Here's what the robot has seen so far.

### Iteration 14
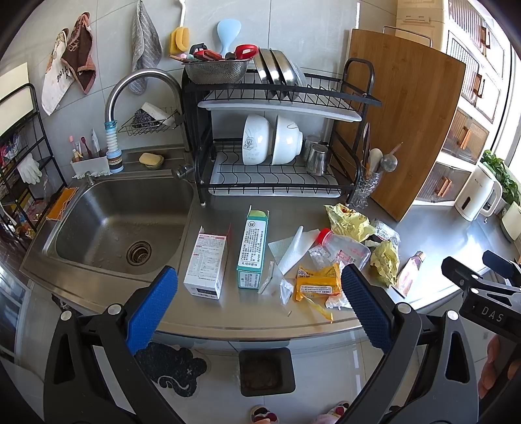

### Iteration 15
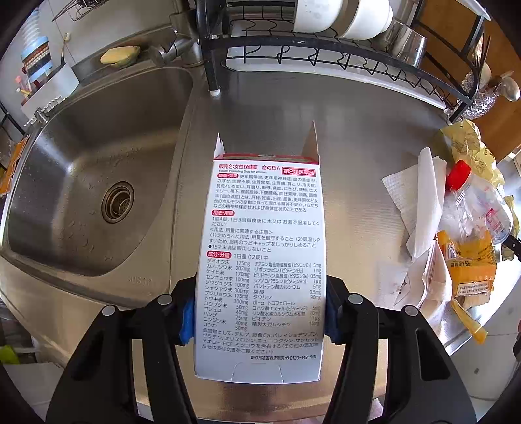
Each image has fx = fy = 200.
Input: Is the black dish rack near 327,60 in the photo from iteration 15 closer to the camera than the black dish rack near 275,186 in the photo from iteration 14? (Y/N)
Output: Y

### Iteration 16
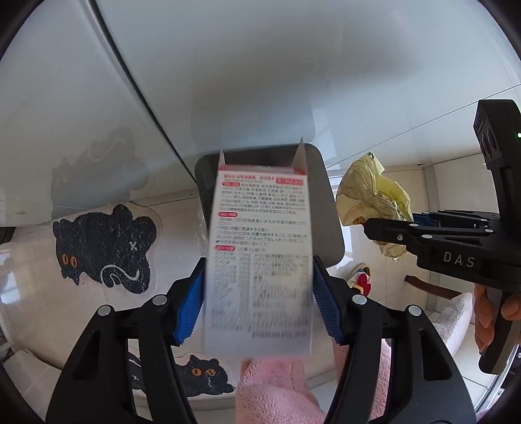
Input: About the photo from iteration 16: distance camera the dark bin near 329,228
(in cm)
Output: 31.2
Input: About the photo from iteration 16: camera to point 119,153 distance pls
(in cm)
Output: 19.0
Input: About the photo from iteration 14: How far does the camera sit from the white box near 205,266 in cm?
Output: 33.6
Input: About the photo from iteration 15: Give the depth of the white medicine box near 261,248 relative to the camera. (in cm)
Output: 8.8
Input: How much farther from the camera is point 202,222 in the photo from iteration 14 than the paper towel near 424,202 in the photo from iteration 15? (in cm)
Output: 33.6
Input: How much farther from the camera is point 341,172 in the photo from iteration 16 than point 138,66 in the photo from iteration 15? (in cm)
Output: 41.4
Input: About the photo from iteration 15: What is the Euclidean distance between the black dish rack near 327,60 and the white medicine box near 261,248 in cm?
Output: 23.5
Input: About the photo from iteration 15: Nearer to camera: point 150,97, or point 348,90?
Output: point 348,90
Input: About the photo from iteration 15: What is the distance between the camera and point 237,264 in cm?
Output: 8.5
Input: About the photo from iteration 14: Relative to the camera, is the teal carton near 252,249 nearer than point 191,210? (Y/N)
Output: Y
